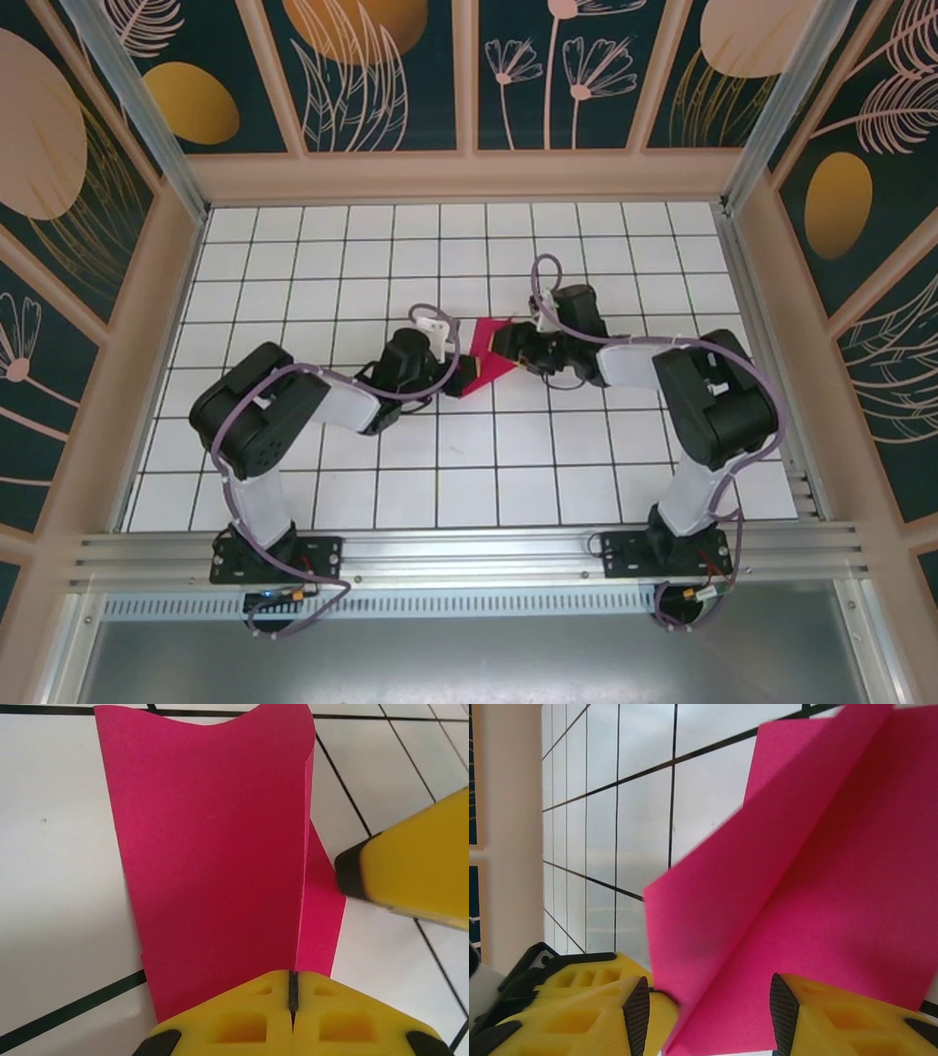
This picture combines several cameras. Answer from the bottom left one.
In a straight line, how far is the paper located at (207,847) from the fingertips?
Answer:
About 7.1 cm.
